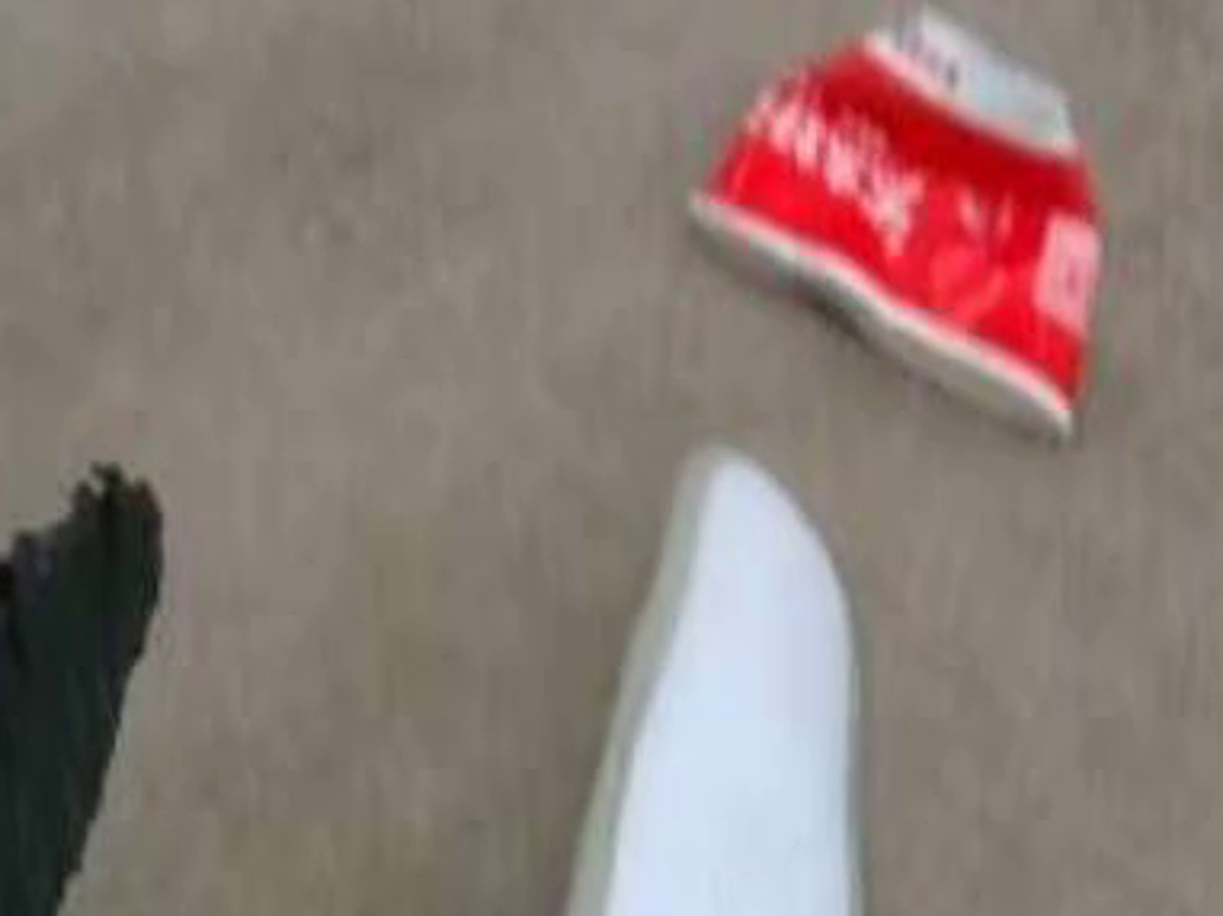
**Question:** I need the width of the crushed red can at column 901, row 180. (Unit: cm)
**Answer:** Something like 14.4 centimeters.

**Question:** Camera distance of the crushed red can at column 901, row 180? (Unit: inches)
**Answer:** 24.5 inches from the camera.

